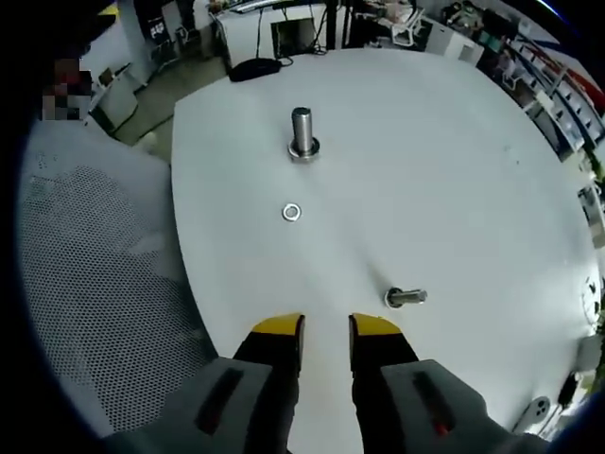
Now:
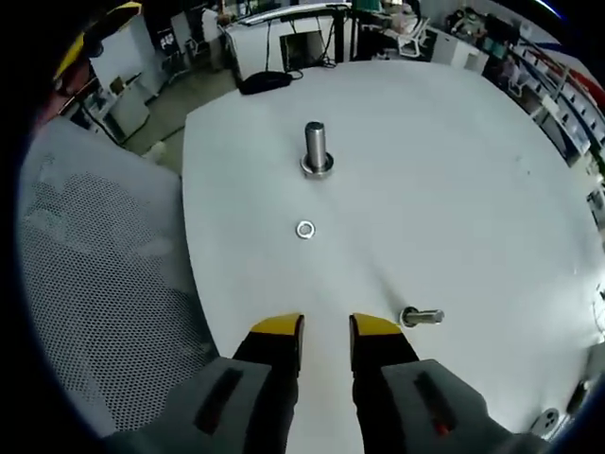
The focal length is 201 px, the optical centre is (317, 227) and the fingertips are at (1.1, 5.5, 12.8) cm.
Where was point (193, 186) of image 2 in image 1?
[182, 176]
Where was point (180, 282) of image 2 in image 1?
[170, 270]
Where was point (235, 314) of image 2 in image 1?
[229, 307]
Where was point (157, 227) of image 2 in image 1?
[148, 218]
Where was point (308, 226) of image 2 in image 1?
[294, 209]
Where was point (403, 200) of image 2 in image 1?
[390, 185]
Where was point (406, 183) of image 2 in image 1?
[394, 169]
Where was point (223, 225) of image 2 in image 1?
[212, 212]
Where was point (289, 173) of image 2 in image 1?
[277, 159]
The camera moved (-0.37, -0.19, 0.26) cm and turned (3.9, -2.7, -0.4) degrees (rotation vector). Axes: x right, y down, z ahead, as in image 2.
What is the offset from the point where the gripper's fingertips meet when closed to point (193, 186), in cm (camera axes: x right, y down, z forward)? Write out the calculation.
Same point in image 1: (182, 176)
Lens distortion: too large to triangulate
Depth by eye ≈ 23.2 cm
Right of the camera ≈ -17.0 cm
Down from the camera ≈ -5.6 cm
From the fingertips = (right, down, depth) - fingertips = (-17.0, -5.6, 23.2) - (1.1, 5.5, 12.8) = (-18.1, -11.1, 10.4) cm
If I closed now, would that point be between the fingertips? no
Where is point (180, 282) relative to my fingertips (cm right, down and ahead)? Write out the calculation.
Same point in image 1: (170, 270)
Lens distortion: too large to triangulate
Depth by eye ≈ 18.1 cm
Right of the camera ≈ -15.6 cm
Down from the camera ≈ 6.2 cm
From the fingertips = (right, down, depth) - fingertips = (-15.6, 6.2, 18.1) - (1.1, 5.5, 12.8) = (-16.7, 0.7, 5.3) cm
If I closed now, would that point be between the fingertips? no
